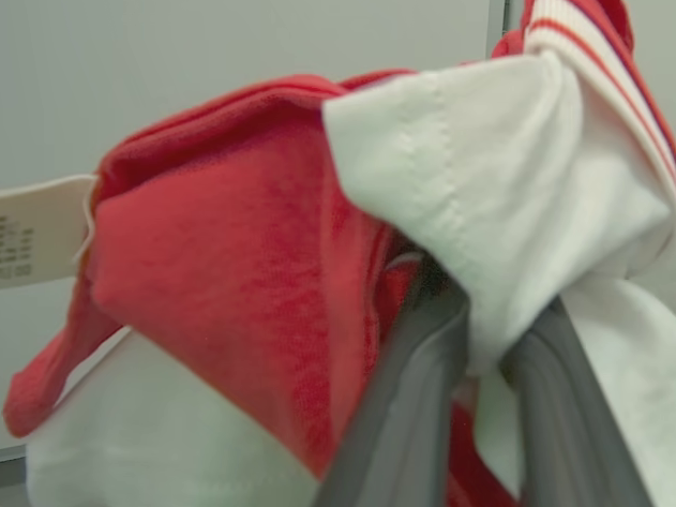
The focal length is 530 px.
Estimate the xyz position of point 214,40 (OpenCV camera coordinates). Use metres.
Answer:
(-0.160, -0.284, 0.725)

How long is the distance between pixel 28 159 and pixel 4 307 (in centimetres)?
20.0

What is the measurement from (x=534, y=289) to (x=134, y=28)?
2.440 feet

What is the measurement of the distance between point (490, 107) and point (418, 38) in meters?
0.793

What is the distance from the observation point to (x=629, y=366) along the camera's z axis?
7.9 centimetres

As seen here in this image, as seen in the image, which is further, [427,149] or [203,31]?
[203,31]

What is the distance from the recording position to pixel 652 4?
86.0 cm

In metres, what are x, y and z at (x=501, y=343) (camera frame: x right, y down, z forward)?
(0.023, 0.013, 0.073)

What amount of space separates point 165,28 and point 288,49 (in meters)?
0.154

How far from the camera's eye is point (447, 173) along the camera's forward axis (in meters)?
0.069

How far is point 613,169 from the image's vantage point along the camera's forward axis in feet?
0.241

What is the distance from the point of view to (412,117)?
69 mm

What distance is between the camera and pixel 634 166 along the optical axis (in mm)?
75

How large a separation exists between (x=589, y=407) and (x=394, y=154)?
4.1cm

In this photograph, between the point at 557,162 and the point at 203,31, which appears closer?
the point at 557,162

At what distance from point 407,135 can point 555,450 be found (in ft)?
0.143

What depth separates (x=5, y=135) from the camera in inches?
28.06

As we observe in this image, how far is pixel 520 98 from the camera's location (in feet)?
0.224

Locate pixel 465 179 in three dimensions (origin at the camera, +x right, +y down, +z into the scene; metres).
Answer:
(0.017, -0.010, 0.069)

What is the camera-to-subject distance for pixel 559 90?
6.9cm
